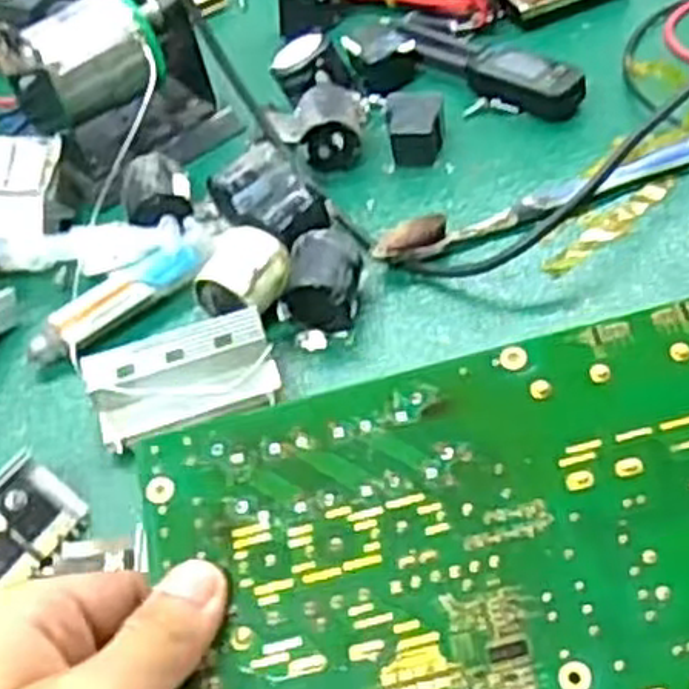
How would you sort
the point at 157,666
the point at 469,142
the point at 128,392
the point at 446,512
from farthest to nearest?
the point at 469,142 > the point at 128,392 > the point at 446,512 > the point at 157,666

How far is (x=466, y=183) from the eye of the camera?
474 millimetres

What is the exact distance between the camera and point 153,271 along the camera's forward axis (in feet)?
1.436

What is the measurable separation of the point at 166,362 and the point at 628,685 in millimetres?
211

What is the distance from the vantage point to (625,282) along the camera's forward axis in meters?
0.415

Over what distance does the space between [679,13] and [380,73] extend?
6.32 inches

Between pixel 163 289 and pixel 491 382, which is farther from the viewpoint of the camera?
pixel 163 289

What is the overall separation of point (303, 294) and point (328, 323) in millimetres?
16

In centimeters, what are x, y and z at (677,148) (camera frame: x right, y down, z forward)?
(14.9, -8.8, 45.2)

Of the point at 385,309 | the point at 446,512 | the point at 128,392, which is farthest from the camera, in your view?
the point at 385,309

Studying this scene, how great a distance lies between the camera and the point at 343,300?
0.406 m

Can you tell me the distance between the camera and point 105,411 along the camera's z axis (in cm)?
39.6

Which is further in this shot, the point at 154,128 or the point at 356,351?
the point at 154,128

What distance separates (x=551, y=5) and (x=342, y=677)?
40.7 centimetres

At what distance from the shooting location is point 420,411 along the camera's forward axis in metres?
0.294

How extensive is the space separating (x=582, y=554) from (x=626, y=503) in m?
0.019

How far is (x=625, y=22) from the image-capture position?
54.0 centimetres

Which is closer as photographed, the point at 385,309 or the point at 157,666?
the point at 157,666

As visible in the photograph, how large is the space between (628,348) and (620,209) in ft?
0.554

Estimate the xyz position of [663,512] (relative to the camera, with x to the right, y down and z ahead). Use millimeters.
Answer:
(85, 45, 267)

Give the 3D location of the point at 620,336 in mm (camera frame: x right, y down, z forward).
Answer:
(81, -2, 295)

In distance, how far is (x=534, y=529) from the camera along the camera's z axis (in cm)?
27.1

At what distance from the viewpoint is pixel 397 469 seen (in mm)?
286
